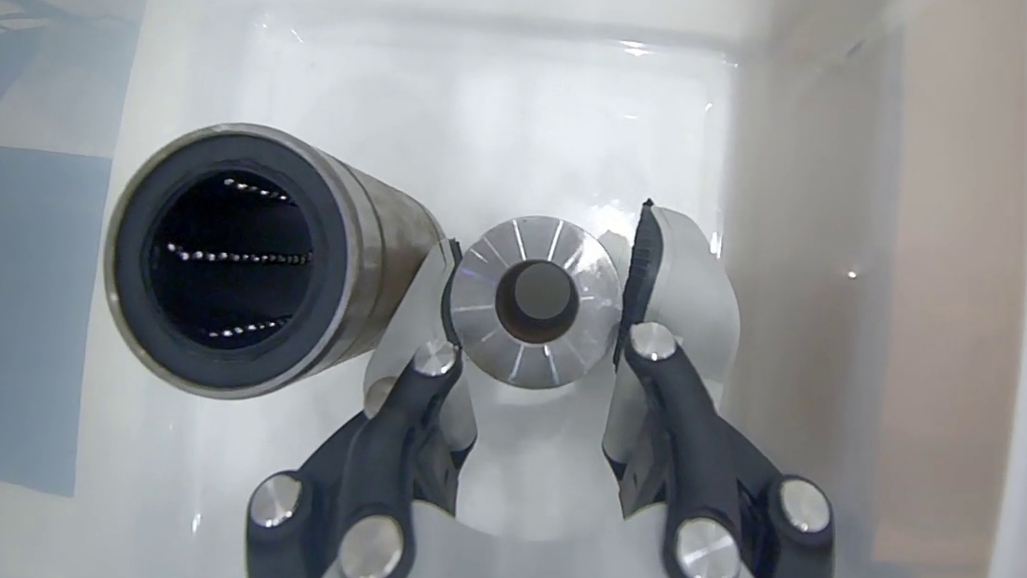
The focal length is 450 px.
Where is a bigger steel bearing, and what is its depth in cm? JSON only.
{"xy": [360, 222], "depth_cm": 8.3}
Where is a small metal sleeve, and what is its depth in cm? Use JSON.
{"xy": [500, 341], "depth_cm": 9.7}
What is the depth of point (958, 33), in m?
0.069
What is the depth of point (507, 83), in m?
0.155
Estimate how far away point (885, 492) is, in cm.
7.4
